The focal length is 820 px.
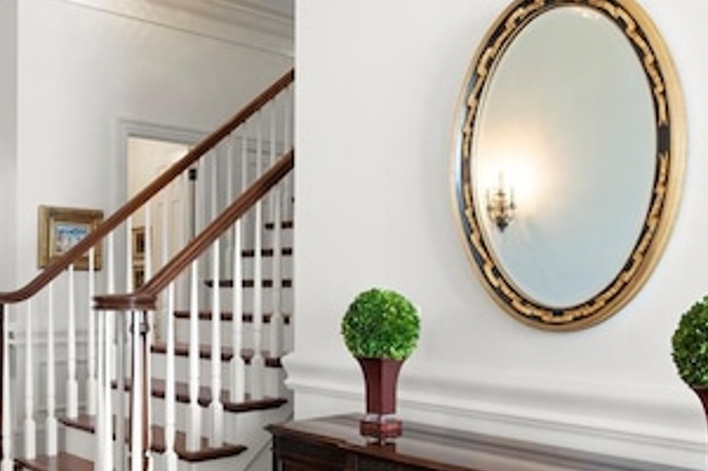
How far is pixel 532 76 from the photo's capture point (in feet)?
8.17

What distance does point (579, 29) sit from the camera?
94.5 inches

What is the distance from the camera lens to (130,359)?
297 centimetres

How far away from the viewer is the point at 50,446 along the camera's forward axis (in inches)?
154

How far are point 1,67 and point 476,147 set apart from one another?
13.5 feet

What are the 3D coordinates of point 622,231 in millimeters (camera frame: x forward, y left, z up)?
(2294, -700, 4)

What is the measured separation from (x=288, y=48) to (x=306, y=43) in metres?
3.82

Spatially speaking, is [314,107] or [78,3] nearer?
[314,107]

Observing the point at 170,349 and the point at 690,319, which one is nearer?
the point at 690,319

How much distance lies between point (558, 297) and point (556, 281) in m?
0.05

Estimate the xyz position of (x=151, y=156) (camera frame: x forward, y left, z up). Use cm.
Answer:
(831, 208, 80)

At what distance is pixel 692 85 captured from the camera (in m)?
2.22

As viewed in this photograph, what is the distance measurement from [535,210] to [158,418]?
7.45 feet

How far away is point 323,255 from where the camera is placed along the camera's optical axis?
3.12 meters

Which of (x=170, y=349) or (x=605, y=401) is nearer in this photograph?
(x=605, y=401)

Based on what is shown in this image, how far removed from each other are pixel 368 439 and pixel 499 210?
789 mm

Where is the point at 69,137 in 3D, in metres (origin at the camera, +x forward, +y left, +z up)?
(5.58, 1.98, 0.68)

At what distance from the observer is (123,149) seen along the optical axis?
19.3ft

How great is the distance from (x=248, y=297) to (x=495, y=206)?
253cm

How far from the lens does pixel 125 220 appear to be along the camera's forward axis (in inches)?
169

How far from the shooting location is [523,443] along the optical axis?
95.2 inches

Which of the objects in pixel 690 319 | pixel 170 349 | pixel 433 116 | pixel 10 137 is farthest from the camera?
pixel 10 137

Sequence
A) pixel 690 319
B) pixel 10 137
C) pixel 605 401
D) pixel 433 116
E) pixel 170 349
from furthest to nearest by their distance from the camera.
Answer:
1. pixel 10 137
2. pixel 170 349
3. pixel 433 116
4. pixel 605 401
5. pixel 690 319
